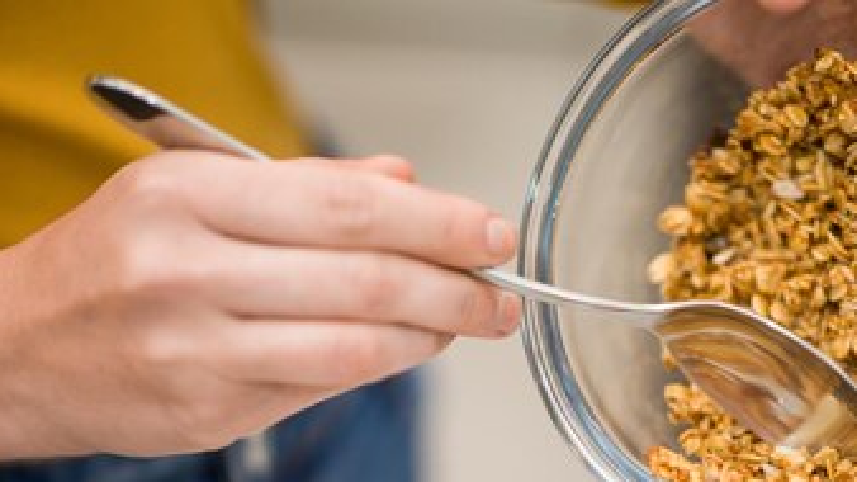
Operator: What's the depth to the metal spoon @ x=683, y=328?
1) 522 mm
2) 1067 mm
Robot: 1
Operator: Longest side of the spoon handle @ x=211, y=138 — how long?
1) 129 mm
2) 48 mm
3) 213 mm
4) 79 mm
Robot: 1
Operator: Range to the spoon handle @ x=211, y=138?
1) 265 mm
2) 489 mm
Robot: 2
